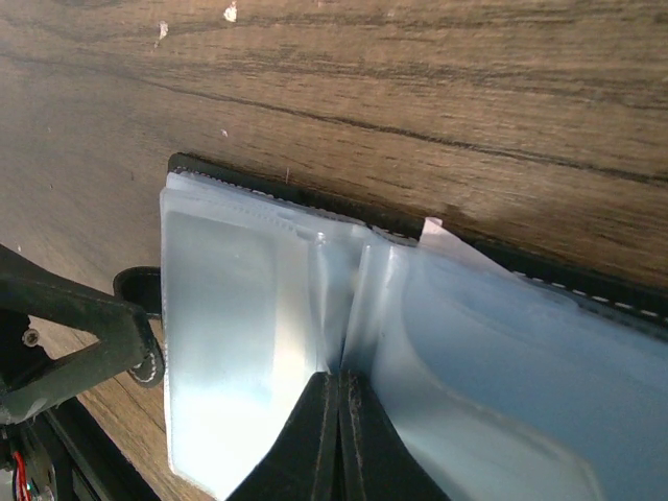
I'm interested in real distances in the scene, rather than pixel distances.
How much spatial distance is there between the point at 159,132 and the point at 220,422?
9.5cm

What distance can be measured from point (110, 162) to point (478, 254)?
0.150m

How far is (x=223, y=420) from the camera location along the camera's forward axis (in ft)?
0.391

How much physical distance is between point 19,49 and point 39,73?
0.026 m

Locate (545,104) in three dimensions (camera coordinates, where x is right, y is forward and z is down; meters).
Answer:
(0.034, 0.065, -0.023)

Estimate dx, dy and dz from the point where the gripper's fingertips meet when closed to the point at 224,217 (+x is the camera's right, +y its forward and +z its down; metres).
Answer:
(-0.029, 0.009, -0.043)

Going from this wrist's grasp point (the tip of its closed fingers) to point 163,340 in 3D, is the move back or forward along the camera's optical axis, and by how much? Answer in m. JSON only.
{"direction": "forward", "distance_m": 0.037}

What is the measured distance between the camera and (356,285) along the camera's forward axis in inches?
3.28

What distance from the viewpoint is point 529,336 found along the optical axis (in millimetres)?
64

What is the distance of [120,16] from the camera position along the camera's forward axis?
13.9 centimetres

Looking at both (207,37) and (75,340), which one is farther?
(75,340)

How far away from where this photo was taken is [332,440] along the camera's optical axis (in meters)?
0.065

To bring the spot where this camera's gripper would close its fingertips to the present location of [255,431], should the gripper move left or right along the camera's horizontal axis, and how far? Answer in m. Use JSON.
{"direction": "left", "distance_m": 0.023}

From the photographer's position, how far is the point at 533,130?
0.066 metres

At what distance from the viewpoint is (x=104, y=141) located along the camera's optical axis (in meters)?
0.162

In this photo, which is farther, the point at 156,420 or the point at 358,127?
the point at 156,420

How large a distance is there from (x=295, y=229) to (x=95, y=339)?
0.550 ft

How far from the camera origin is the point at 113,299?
0.369 feet

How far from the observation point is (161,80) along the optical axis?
0.428 feet

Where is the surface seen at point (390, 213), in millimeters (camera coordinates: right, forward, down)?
(12, 86, -8)

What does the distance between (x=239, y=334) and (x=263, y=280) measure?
0.063 feet

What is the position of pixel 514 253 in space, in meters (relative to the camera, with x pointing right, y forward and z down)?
(0.032, 0.071, 0.000)

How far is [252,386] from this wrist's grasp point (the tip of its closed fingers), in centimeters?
2.6

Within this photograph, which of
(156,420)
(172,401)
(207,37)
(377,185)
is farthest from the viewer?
(156,420)

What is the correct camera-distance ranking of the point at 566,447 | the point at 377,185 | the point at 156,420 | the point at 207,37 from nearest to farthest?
the point at 566,447 < the point at 377,185 < the point at 207,37 < the point at 156,420

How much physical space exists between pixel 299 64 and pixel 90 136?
12.0cm

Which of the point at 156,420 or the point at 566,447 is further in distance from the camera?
the point at 156,420
